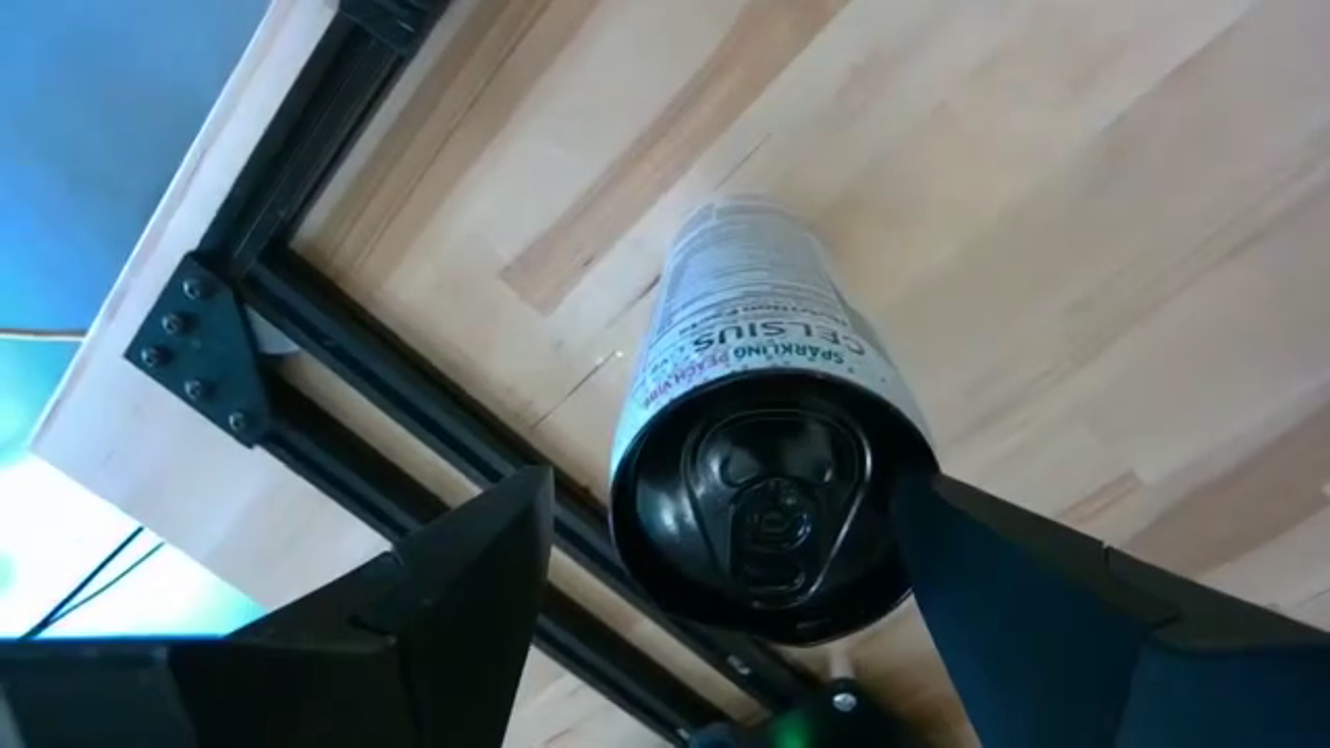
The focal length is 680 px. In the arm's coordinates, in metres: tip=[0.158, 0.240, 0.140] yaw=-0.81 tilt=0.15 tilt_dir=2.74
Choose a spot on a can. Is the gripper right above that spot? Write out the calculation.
Can: at (769, 435)
Where the gripper would land: (731, 497)
Error right in the picture ≈ 0.005 m
Error up in the picture ≈ 0.011 m
Picture right, in the arm's axes = (cos(yaw), sin(yaw)) = (cos(-0.81), sin(-0.81)) = (0.689, -0.724)
Picture up, in the arm's axes = (-sin(yaw), cos(yaw)) = (0.724, 0.689)
Move = error right × picture right + error up × picture up = 0.005 × (0.689, -0.724) + 0.011 × (0.724, 0.689) = (0.011, 0.004) m
New position = tip + move = (0.158, 0.240) + (0.011, 0.004) = (0.169, 0.244) m
Length of the move = √(0.011² + 0.004²) = 0.012 m
Lined up (within 0.02 m)? 0.012 < 0.02, so yes
